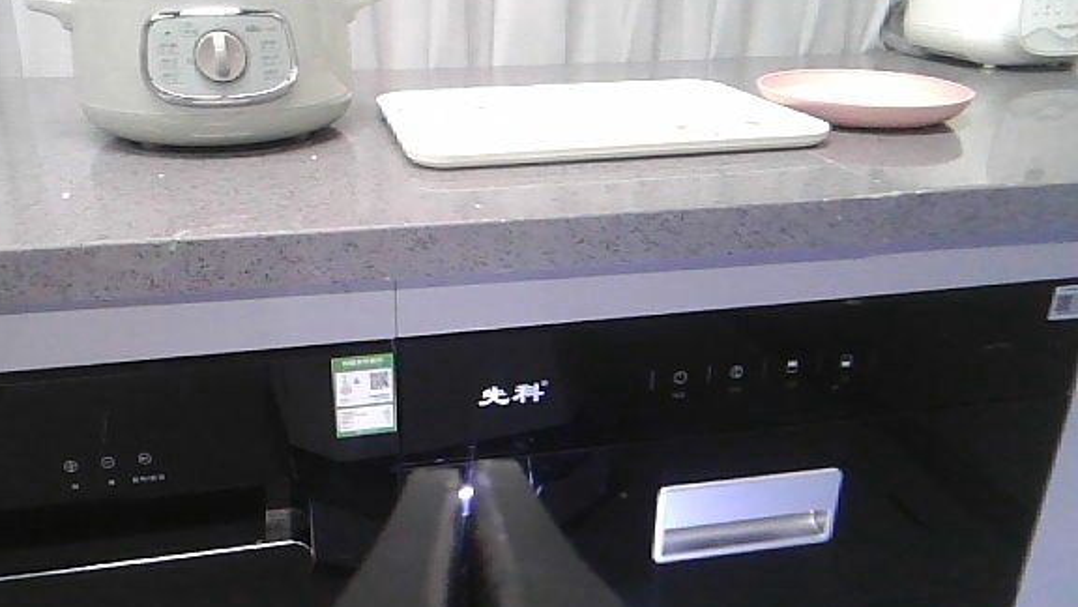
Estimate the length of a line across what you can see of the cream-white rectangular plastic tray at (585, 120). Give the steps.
Actual span ≈ 37.5 cm
Edge pixels: (393, 131), (791, 110)
Apparent span = √((791 - 393)² + (131 - 110)²) = 399 px
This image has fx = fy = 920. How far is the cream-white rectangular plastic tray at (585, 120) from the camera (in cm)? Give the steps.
Depth = focal length · actual span / apparent span = 920 · 37.5 / 399 = 86.5 cm
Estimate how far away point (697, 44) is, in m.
1.276
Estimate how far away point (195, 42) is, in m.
0.725
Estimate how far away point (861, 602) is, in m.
0.848
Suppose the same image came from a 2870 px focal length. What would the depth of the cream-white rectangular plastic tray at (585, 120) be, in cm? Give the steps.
Depth = focal length · actual span / apparent span = 2870 · 37.5 / 399 = 269.7 cm
